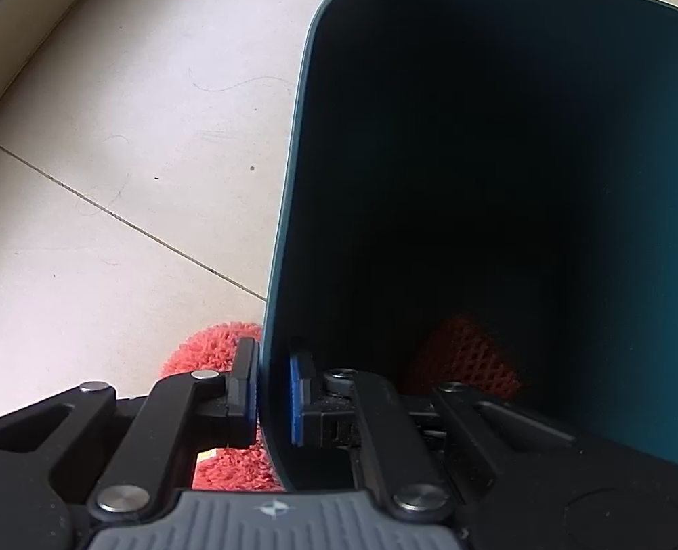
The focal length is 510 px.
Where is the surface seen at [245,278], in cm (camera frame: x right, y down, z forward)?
(-8.1, 0.3, 43.3)

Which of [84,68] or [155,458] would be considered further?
[84,68]

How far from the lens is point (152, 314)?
0.425m

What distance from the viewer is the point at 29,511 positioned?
0.052m

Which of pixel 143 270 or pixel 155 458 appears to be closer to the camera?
pixel 155 458

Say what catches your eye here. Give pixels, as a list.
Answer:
- red foam mesh sleeve (468,353)

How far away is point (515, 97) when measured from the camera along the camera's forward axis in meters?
0.242

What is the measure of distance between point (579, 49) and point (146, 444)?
0.234m

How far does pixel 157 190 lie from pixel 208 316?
0.435 ft

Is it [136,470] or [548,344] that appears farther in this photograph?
[548,344]

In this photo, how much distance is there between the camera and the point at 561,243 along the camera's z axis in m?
0.351

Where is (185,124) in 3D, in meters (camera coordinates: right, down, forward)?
(-0.151, -0.149, 0.467)

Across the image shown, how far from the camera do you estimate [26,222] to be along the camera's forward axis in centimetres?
44.3

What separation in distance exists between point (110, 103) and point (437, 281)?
14.92 inches

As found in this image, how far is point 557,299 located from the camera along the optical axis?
368 millimetres

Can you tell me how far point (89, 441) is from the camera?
75mm

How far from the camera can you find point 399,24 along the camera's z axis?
0.624 ft

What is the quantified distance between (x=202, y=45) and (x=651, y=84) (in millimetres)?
447
